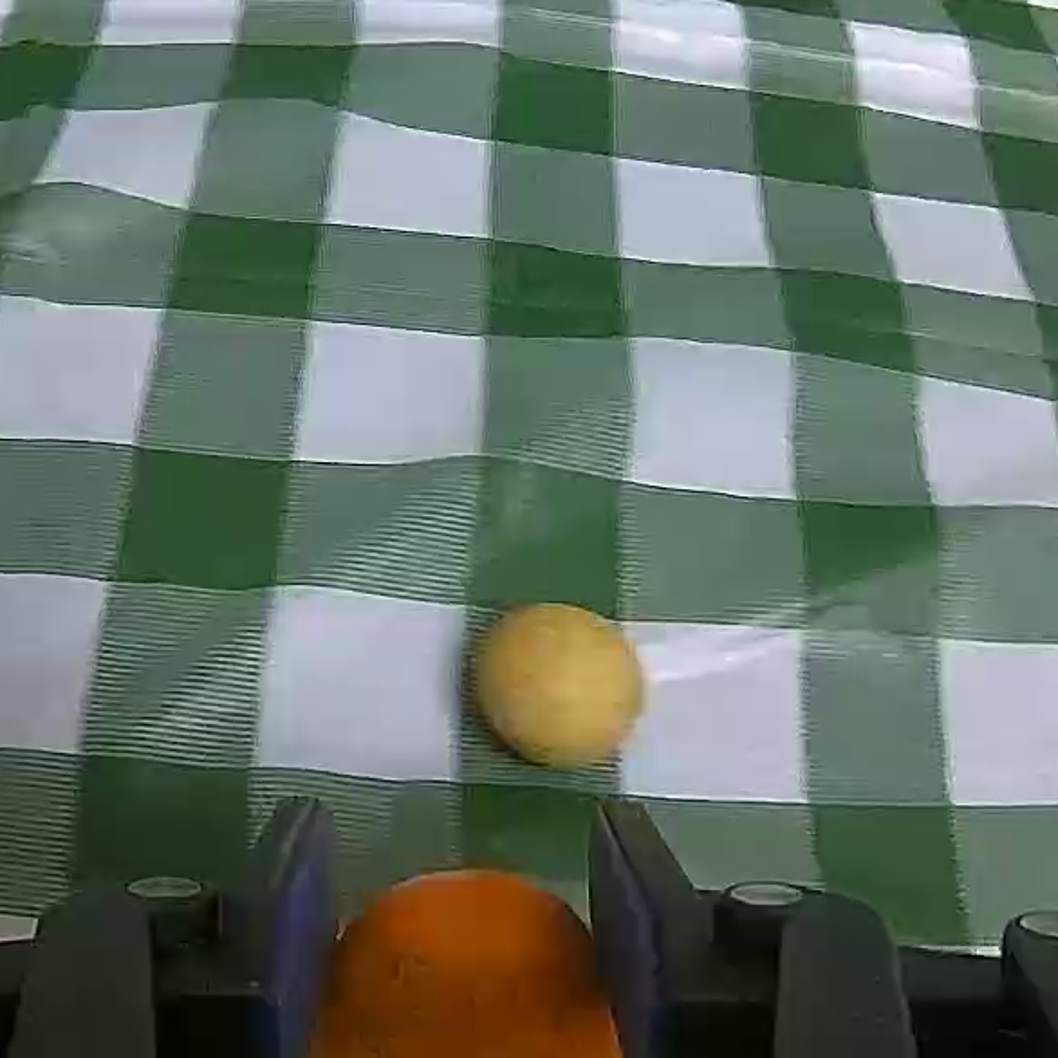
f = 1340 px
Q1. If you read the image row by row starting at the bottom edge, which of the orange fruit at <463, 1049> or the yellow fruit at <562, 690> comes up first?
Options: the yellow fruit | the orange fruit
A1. the orange fruit

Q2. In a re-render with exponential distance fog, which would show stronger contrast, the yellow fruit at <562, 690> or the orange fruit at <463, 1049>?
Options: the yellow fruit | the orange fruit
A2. the orange fruit

